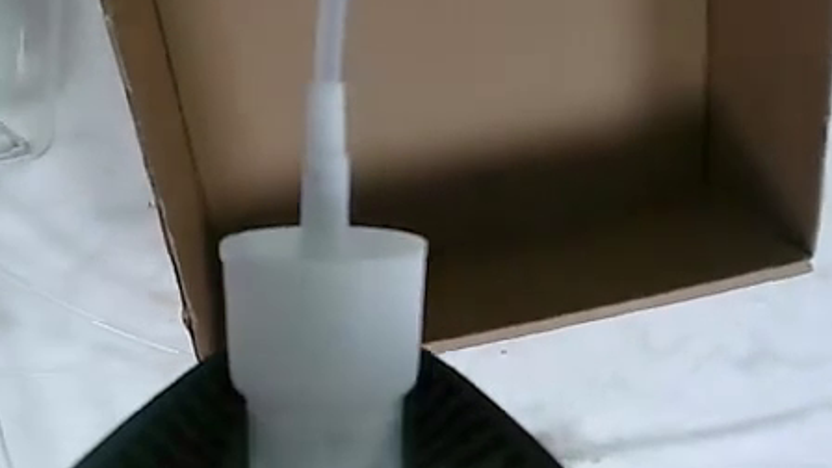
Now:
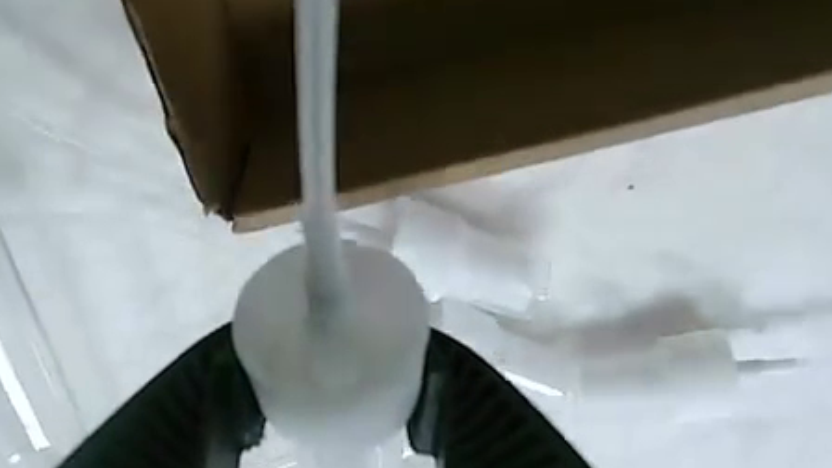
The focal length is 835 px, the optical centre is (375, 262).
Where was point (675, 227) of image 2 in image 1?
[534, 381]
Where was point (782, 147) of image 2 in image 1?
[610, 324]
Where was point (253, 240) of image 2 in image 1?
hidden
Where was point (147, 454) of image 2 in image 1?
on the gripper
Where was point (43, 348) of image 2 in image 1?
out of view
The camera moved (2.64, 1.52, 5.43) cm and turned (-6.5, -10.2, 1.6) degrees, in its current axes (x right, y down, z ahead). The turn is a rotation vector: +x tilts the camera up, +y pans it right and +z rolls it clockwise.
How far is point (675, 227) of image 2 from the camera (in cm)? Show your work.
Same point in image 1: (534, 381)
Lens distortion: small
Corrected for the turn = (534, 381) rotated by (6.5, 10.2, -1.6) degrees = (695, 282)
Parallax in y = 282 - 227 = 55 px
Pixels from centre = 282 - 262 = 20 px
Depth = (focal length · move down - pixels from centre · move ahead) / parallax = (835 · 1.52 - 20 · 5.43) / 55 = (1269.2 - 108.6) / 55 = 1160.6 / 55 = 21.1 cm
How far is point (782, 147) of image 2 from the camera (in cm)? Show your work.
Same point in image 1: (610, 324)
Lens distortion: small
Corrected for the turn = (610, 324) rotated by (6.5, 10.2, -1.6) degrees = (781, 221)
Parallax in y = 221 - 147 = 74 px
Pixels from centre = 221 - 262 = -41 px
Depth = (focal length · move down - pixels from centre · move ahead) / parallax = (835 · 1.52 - (-41) · 5.43) / 74 = (1269.2 - (-222.63)) / 74 = 1491.83 / 74 = 20.2 cm
